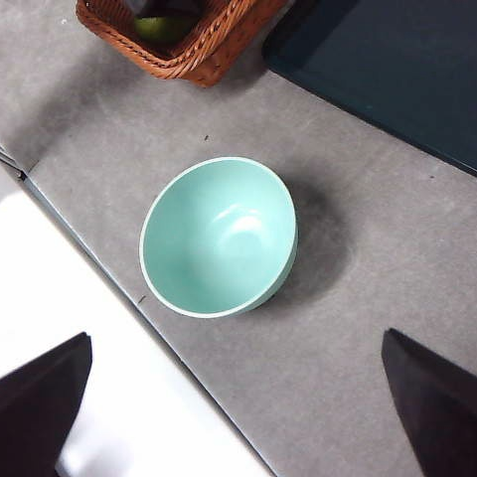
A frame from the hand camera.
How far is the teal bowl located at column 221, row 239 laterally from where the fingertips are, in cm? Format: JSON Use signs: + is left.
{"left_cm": 1.4}
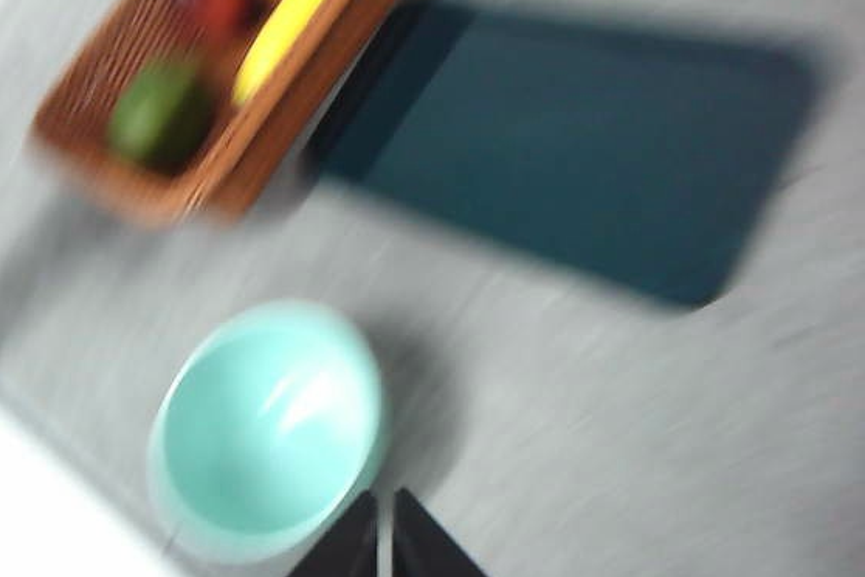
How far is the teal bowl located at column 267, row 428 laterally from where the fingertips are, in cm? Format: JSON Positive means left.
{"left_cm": 6.4}
